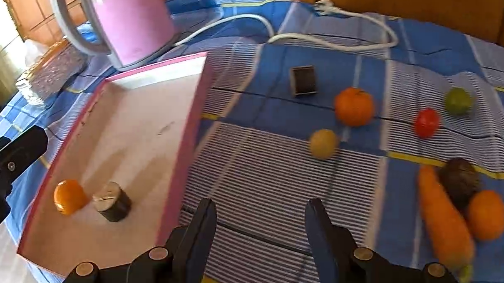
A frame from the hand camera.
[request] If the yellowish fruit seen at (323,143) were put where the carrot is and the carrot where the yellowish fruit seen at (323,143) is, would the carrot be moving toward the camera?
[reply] no
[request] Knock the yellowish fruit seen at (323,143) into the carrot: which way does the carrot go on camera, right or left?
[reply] right
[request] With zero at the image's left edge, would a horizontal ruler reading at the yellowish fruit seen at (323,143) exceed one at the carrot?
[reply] no
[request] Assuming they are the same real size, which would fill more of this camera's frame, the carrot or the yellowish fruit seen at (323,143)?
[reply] the carrot
